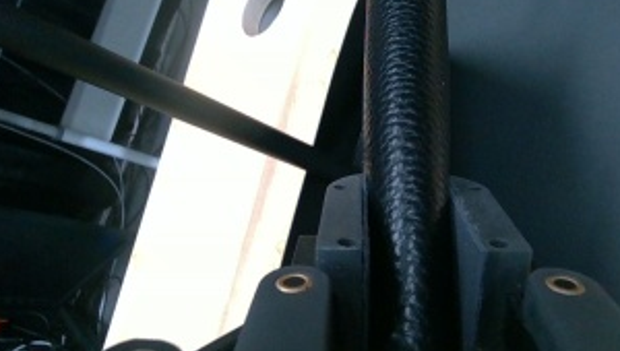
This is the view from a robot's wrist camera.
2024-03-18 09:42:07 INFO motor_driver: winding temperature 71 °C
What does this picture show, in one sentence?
It shows a close-up of a black textured rod between dark mechanical parts, with a bright pale board and some cables behind.
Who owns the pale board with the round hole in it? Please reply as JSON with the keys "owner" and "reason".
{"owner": null, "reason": "The photo can't show who owns the board."}
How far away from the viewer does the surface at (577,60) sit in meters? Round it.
0.17 m
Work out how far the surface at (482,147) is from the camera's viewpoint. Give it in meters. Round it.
0.19 m
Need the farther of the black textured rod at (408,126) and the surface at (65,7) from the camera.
the surface at (65,7)
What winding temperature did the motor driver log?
71 °C
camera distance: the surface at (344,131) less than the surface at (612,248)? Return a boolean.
false
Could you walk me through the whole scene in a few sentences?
A black, textured rod runs up between dark gripper-like parts, two of which have brass-coloured rings. Behind it is a bright, pale board with a round hole near the top, crossed by another dark rod. The left side is shadowy, with thin cables and some pale bars, while the right side is a plain dark surface.
